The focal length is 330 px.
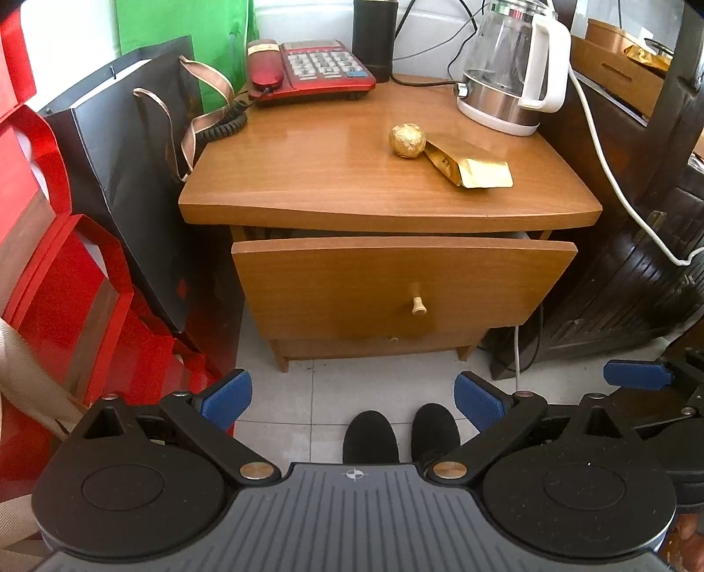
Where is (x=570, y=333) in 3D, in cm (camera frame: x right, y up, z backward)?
(39.8, -7.3, -50.4)

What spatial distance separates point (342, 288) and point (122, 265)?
0.22 meters

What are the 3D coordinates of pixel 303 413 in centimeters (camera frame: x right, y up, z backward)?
(-9.4, -23.6, -61.6)

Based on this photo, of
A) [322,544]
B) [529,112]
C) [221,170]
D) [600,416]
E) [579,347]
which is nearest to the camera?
[322,544]

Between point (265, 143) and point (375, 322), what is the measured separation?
24.4 cm

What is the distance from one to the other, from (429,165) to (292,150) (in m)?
0.14

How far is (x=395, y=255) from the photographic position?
29.4 centimetres

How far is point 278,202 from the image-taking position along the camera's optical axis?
0.894 ft

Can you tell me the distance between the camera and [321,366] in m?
0.68

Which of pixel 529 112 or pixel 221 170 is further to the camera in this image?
pixel 529 112

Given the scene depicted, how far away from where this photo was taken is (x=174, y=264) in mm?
338

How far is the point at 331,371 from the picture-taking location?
2.197ft

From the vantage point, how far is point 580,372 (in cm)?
66.4

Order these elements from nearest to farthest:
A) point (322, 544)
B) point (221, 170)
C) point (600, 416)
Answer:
point (322, 544) → point (600, 416) → point (221, 170)

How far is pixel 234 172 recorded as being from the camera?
29.5 cm

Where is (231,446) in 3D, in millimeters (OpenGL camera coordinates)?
(-28, -36, -67)

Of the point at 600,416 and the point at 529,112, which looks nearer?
the point at 600,416

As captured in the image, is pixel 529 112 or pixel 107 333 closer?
pixel 107 333

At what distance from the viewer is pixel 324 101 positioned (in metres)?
0.41

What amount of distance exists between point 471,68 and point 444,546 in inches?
19.53

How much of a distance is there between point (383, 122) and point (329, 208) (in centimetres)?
18.0

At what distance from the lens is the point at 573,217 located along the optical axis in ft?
0.99

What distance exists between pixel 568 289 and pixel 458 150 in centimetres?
28.4
